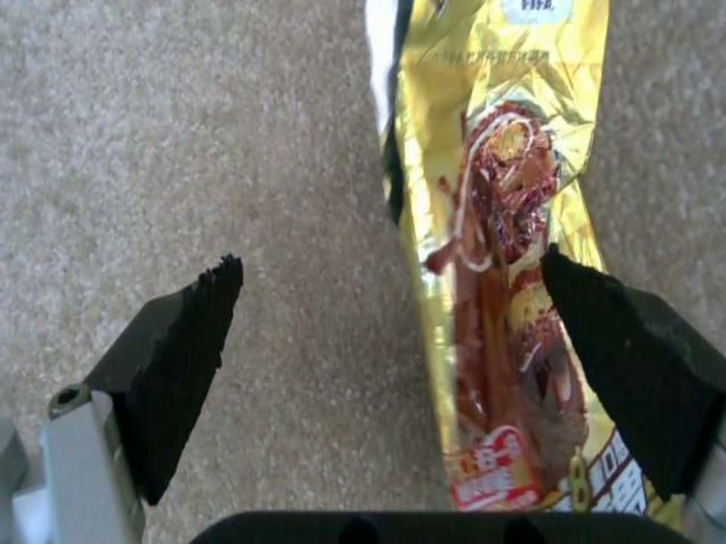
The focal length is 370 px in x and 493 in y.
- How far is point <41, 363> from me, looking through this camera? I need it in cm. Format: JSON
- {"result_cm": 18.3}
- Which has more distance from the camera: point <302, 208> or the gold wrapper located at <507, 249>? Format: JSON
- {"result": "point <302, 208>"}
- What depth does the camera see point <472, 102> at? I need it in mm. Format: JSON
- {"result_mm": 125}
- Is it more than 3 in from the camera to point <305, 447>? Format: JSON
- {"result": true}
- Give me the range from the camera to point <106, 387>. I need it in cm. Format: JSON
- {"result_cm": 6.9}
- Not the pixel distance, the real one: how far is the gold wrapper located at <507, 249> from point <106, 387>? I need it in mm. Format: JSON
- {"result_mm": 117}
